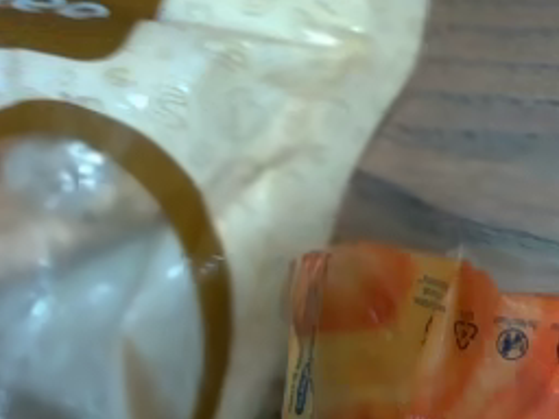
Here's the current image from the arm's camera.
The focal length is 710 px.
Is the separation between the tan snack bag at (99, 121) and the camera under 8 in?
yes
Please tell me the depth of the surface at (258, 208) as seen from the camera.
4.6 in
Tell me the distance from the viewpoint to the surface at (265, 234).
4.7 in
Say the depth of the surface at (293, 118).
4.6 in
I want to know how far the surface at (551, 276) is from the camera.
4.8 in
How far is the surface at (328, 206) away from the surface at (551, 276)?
1.6 in
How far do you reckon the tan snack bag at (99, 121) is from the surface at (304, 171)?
1.3 in
